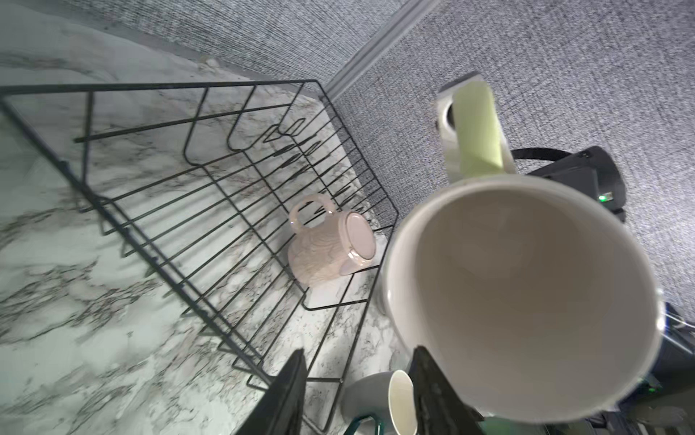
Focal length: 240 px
Q1. For this photo, is the surface at (x=270, y=124) or the pink mug at (x=327, y=245) closer to the camera?
A. the pink mug at (x=327, y=245)
B. the surface at (x=270, y=124)
A1. A. the pink mug at (x=327, y=245)

Q2. Can you tell if the surface at (x=132, y=21) is more than 60 cm away from the camera?
A. No
B. Yes
A2. A. No

Q3. Given the surface at (x=264, y=252) and the surface at (x=166, y=332), return the one farther from the camera.
A. the surface at (x=166, y=332)
B. the surface at (x=264, y=252)
A3. B. the surface at (x=264, y=252)

Q4. What's the 3D distance the surface at (x=354, y=357) to the surface at (x=132, y=21)?
A. 62.6 cm
B. 8.1 cm
C. 16.0 cm
D. 31.6 cm
A4. A. 62.6 cm

Q5. Estimate the camera's range to the surface at (x=354, y=357).
A. 45.7 cm
B. 93.4 cm
A5. A. 45.7 cm

Q6. Distance of the surface at (x=264, y=252) relative to the pink mug at (x=327, y=245)?
A. 5.8 cm
B. 11.6 cm
A6. B. 11.6 cm

Q7. How far back from the lens is the surface at (x=327, y=340)?
A. 42.1 cm
B. 28.7 cm
A7. A. 42.1 cm

Q8. From where this photo was taken, how far away is the surface at (x=255, y=195)?
A. 22.5 cm
B. 41.5 cm
C. 76.6 cm
D. 141.5 cm
A8. B. 41.5 cm

